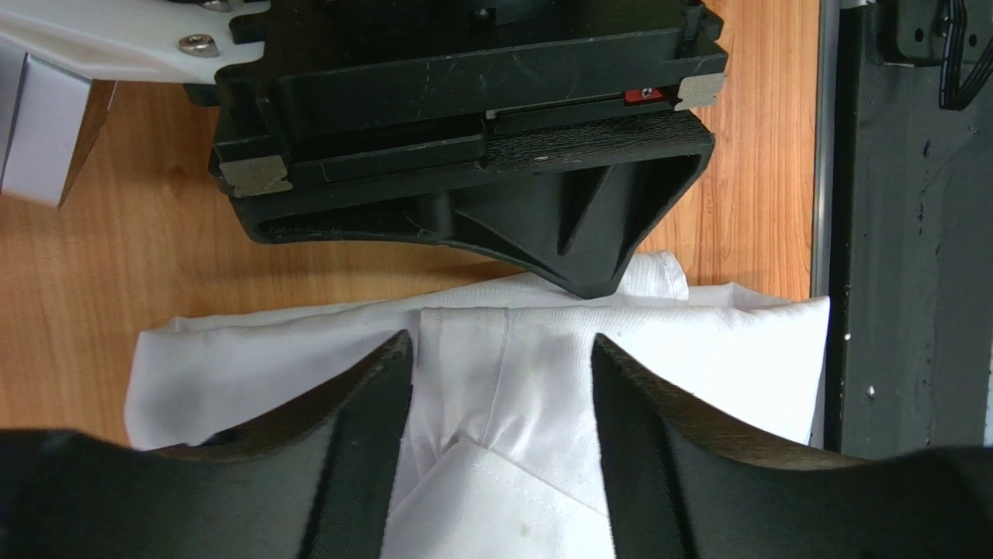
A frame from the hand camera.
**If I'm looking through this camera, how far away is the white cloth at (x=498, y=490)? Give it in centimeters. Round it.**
It's 16 centimeters away.

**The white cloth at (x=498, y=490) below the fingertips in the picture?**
Yes.

